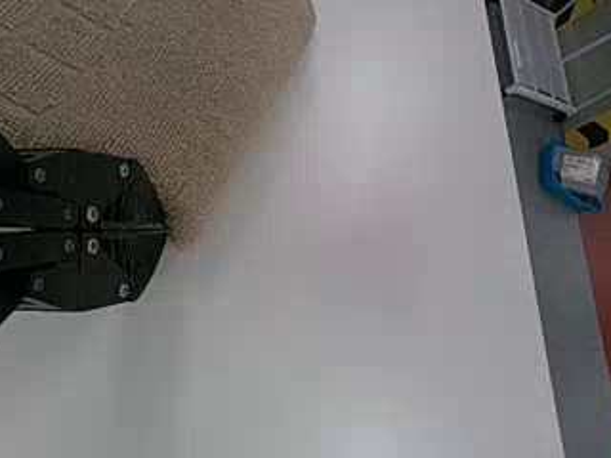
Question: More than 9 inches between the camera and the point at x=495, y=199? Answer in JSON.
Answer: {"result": true}

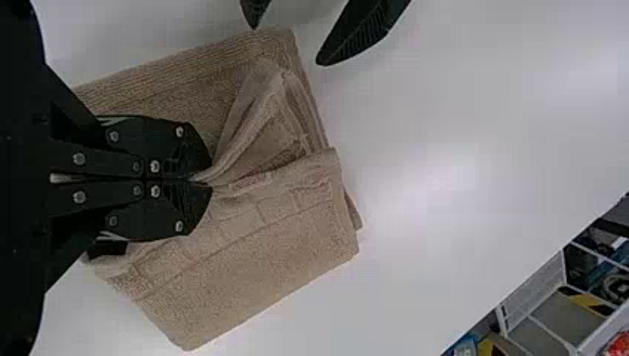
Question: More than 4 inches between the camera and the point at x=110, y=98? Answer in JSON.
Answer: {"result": true}

